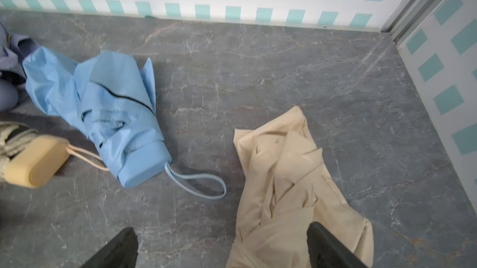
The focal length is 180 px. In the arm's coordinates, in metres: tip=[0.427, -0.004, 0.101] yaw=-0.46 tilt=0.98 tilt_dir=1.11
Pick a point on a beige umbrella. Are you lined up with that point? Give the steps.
Beige umbrella: at (292, 196)
Where the gripper would land if lowered vertically: (219, 245)
Offset right in the picture: about 0.058 m
Offset up in the picture: about 0.031 m
Picture right, in the arm's axes = (cos(yaw), sin(yaw)) = (cos(-0.46), sin(-0.46)) = (0.896, -0.444)
Picture up, in the arm's axes = (-sin(yaw), cos(yaw)) = (0.444, 0.896)
Move = offset right * picture right + offset up * picture up = 0.058 * (0.896, -0.444) + 0.031 * (0.444, 0.896) = (0.066, 0.002) m
Goal = tip + move = (0.427, -0.004) + (0.066, 0.002) = (0.493, -0.002) m
Length of the move = sqrt(0.066^2 + 0.002^2) = 0.066 m
Lined up (within 0.02 m)? 0.066 >= 0.02, so no
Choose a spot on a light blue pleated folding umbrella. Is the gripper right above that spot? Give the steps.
Light blue pleated folding umbrella: at (98, 92)
Where the gripper would land if lowered vertically: (219, 245)
Offset right in the picture: about -0.124 m
Offset up in the picture: about 0.125 m
Picture right, in the arm's axes = (cos(yaw), sin(yaw)) = (cos(-0.46), sin(-0.46)) = (0.896, -0.444)
Picture up, in the arm's axes = (-sin(yaw), cos(yaw)) = (0.444, 0.896)
Move = offset right * picture right + offset up * picture up = -0.124 * (0.896, -0.444) + 0.125 * (0.444, 0.896) = (-0.056, 0.167) m
Goal = tip + move = (0.427, -0.004) + (-0.056, 0.167) = (0.371, 0.163) m
Length of the move = sqrt((-0.056)^2 + 0.167^2) = 0.176 m
Lined up (within 0.02 m)? 0.176 >= 0.02, so no
